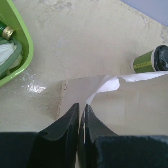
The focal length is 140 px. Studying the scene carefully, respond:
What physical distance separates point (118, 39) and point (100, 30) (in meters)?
0.074

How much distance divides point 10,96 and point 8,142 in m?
0.325

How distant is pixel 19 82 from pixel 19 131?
114 mm

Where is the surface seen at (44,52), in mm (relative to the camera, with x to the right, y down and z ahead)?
(-102, -83, 361)

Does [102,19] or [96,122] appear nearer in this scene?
[96,122]

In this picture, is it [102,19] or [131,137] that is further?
[102,19]

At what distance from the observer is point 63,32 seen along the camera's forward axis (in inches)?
15.24

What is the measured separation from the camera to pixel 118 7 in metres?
0.483

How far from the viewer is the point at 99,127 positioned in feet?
0.278

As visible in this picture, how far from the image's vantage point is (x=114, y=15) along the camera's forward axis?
47.2cm

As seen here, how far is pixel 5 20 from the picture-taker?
0.308 metres

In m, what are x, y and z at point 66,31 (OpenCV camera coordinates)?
(-0.049, -0.150, 0.391)

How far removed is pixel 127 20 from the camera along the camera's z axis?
49.6 centimetres

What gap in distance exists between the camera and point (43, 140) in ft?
0.133

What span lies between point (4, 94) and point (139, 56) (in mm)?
454

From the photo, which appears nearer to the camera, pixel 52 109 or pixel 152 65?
pixel 52 109

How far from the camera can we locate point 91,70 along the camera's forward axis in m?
0.414
